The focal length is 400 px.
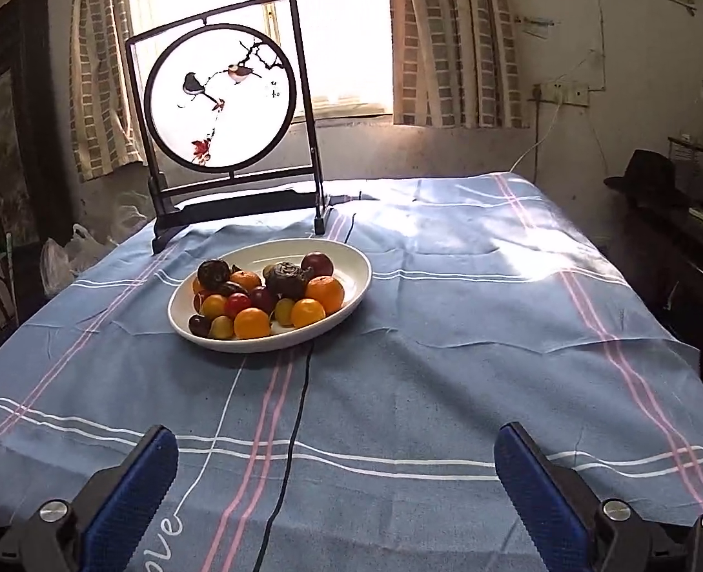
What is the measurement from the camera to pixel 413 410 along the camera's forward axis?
1.044 ft

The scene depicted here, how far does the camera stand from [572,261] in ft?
1.594

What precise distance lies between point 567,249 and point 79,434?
65.4 centimetres

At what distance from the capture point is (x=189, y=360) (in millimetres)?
412

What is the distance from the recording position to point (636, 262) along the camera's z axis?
1172mm

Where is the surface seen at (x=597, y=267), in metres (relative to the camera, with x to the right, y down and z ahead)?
(0.340, -0.032, 0.476)

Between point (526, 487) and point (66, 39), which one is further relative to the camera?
point (66, 39)

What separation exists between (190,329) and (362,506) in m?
0.293

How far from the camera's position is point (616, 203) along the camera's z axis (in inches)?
49.85

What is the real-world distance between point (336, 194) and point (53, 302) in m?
0.625

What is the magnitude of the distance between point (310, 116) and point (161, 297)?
41.1 centimetres

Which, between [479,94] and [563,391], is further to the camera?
[479,94]

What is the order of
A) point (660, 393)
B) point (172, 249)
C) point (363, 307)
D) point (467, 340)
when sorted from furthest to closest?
point (172, 249) → point (363, 307) → point (467, 340) → point (660, 393)

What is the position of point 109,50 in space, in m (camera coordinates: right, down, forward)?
(-0.910, -0.931, 1.121)

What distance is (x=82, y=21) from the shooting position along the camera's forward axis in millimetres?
1014

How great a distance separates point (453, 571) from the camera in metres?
0.180

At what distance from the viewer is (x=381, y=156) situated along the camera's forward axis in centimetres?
138.4

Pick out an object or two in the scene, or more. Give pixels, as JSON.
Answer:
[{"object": "black cable", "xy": [289, 458]}]
